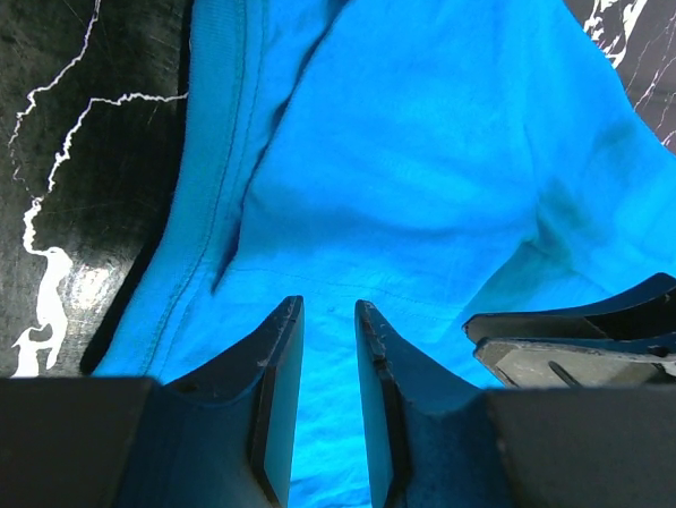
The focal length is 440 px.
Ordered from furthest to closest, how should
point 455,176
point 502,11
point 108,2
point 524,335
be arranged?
point 524,335, point 455,176, point 502,11, point 108,2

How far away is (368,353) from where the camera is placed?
0.107 metres

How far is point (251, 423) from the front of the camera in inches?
2.47

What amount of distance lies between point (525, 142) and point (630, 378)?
12.7cm

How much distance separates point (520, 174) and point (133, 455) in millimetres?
238

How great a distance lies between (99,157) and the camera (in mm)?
131

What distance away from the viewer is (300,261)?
17.6 cm

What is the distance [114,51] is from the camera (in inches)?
4.80

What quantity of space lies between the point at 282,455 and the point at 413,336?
15.2 centimetres

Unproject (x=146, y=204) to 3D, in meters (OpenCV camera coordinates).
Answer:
(-0.063, -0.016, 0.145)

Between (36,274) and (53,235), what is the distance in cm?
1.4

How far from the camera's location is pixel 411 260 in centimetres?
21.0

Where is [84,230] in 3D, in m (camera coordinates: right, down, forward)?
(-0.080, -0.007, 0.138)

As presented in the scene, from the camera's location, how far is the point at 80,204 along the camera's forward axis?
13.4cm

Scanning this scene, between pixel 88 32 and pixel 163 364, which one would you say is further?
pixel 163 364

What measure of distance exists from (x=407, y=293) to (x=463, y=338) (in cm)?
9.6

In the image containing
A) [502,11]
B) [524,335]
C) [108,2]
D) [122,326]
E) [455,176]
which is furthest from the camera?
[524,335]

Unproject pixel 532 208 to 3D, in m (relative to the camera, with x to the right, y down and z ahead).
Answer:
(0.114, -0.027, 0.257)

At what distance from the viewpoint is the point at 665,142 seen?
1.101 feet

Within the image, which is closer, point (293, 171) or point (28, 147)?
point (28, 147)

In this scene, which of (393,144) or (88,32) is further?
(393,144)

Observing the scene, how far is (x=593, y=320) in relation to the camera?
24.7cm

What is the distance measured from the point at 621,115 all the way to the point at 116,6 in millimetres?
284
